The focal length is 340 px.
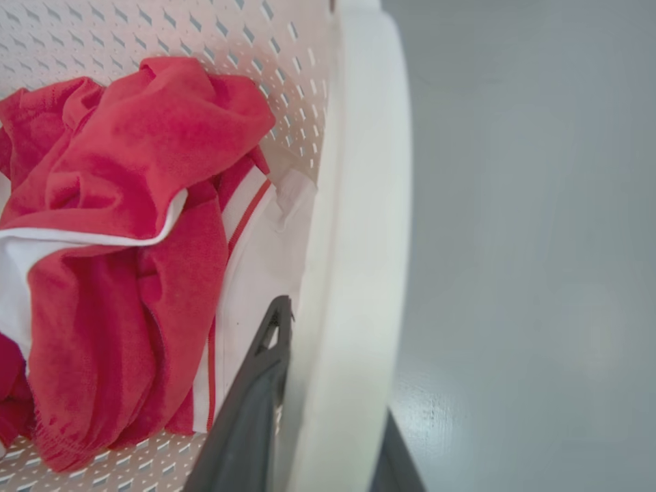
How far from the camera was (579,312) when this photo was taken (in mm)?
183

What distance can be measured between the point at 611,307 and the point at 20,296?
0.894 ft

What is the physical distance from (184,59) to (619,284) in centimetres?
23.3

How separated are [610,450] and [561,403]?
3.7cm

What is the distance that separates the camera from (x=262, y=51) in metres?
0.12

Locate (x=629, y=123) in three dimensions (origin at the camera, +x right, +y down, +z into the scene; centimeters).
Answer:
(16.5, -6.7, 18.7)

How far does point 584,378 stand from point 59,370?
9.75 inches

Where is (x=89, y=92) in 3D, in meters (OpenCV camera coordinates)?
(-0.110, -0.071, 0.142)

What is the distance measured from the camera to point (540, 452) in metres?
0.18

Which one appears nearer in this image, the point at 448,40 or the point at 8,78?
the point at 8,78

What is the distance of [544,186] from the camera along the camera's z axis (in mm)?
189

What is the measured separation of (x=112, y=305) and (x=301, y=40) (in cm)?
12.5

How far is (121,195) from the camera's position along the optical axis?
0.351 feet

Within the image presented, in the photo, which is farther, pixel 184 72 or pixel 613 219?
pixel 613 219

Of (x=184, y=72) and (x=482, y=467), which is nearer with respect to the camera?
(x=184, y=72)

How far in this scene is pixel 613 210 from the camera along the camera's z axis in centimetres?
18.4

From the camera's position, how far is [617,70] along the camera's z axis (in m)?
0.19

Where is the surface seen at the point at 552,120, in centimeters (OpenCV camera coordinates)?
(12.5, -7.0, 19.1)

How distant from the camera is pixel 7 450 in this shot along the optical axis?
4.92 inches

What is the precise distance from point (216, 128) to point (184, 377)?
0.12m

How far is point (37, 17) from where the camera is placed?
12.0cm
